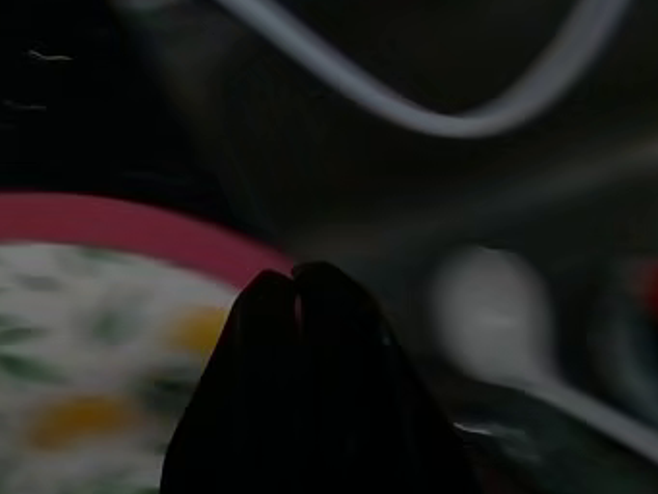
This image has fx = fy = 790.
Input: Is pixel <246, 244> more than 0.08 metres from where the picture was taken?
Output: yes
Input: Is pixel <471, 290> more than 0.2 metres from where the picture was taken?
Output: yes
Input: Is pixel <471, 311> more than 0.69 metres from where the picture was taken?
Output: no
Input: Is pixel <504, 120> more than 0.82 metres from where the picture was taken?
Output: no
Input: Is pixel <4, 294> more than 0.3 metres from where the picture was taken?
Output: no
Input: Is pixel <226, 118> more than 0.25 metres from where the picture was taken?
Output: yes
